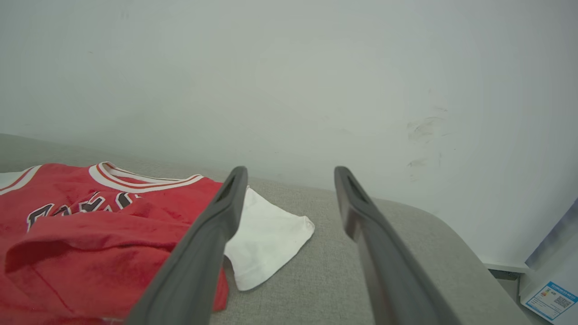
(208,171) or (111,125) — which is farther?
(111,125)

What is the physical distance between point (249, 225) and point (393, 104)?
17.19 inches

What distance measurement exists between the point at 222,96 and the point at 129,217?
16.07 inches

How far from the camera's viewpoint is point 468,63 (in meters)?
0.47

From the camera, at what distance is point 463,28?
0.44 metres

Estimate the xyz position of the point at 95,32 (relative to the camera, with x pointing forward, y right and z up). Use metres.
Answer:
(0.495, -0.456, 0.303)

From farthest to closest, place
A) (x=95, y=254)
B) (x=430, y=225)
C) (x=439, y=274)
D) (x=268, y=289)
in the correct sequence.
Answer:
(x=430, y=225), (x=439, y=274), (x=268, y=289), (x=95, y=254)

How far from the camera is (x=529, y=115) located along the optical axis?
19.67 inches

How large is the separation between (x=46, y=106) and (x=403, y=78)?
0.94 meters

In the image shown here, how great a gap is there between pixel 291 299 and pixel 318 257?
0.06 metres

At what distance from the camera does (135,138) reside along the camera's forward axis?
601 mm

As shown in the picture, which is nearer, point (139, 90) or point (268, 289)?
point (268, 289)

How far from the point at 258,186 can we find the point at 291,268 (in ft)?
0.57

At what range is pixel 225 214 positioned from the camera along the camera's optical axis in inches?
3.25

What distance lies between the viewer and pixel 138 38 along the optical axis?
1.624 ft

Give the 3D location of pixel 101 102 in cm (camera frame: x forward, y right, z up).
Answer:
(56.4, -49.3, 15.4)

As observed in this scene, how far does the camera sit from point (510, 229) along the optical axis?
64.4 centimetres

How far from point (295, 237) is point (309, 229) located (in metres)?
0.03

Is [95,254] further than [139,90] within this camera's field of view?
No

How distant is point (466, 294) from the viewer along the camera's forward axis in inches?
9.99

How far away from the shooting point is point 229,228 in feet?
0.28

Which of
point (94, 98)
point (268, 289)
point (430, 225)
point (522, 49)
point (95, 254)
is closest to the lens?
point (95, 254)

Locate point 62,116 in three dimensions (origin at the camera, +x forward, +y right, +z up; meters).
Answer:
(0.591, -0.634, 0.125)
